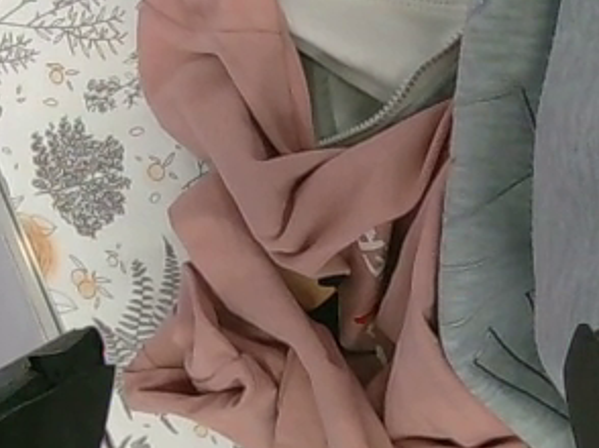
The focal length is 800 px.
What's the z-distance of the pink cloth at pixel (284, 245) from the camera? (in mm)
~304 mm
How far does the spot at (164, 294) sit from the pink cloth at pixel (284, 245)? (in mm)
~146 mm
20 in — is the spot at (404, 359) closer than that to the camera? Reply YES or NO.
YES
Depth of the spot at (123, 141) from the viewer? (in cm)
~41.7 cm
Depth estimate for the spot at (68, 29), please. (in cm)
~41.3 cm
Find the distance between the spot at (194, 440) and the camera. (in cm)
~44.5 cm
